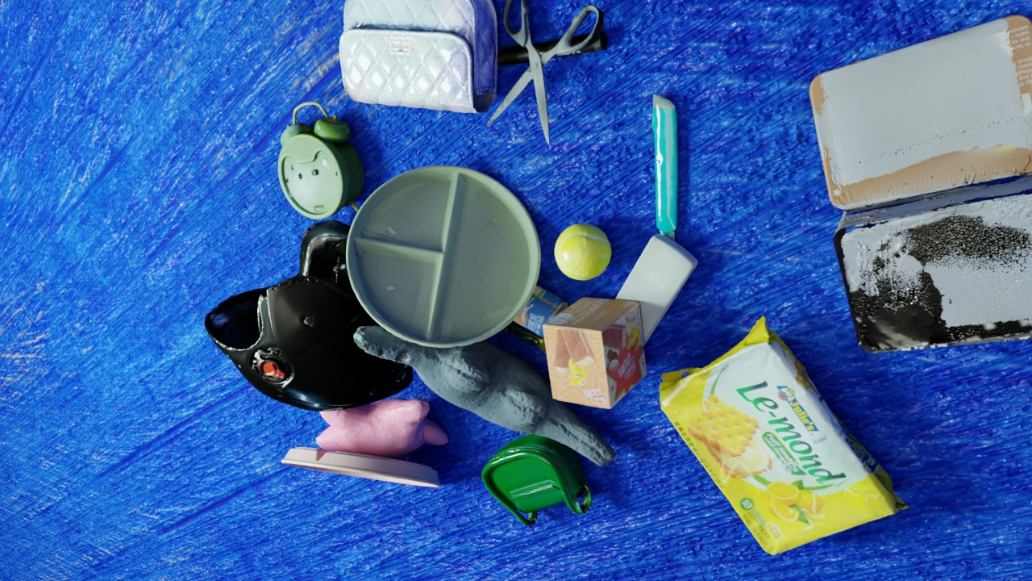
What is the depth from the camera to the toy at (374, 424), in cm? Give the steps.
Edges: (318, 446), (436, 423)
True size across the line of sight ≈ 17.5 cm
Size in the image = √((436 - 318)² + (446 - 423)²) = 120 px
Focal length ≈ 740 px
Distance from the camera = focal length · true size / size in the image = 740 · 17.5 / 120 = 107.9 cm
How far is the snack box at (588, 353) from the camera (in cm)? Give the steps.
Edges: (594, 298), (594, 407)
True size across the line of sight ≈ 12.5 cm
Size in the image = 407 - 298 = 109 px
Distance from the camera = focal length · true size / size in the image = 740 · 12.5 / 109 = 84.9 cm
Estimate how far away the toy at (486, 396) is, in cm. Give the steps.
Edges: (357, 328), (615, 457)
True size across the line of sight ≈ 36.2 cm
Size in the image = √((615 - 357)² + (457 - 328)²) = 288 px
Distance from the camera = focal length · true size / size in the image = 740 · 36.2 / 288 = 93.0 cm
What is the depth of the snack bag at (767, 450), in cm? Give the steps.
Edges: (663, 375), (905, 506)
True size across the line of sight ≈ 30.1 cm
Size in the image = √((905 - 663)² + (506 - 375)²) = 275 px
Distance from the camera = focal length · true size / size in the image = 740 · 30.1 / 275 = 81.0 cm
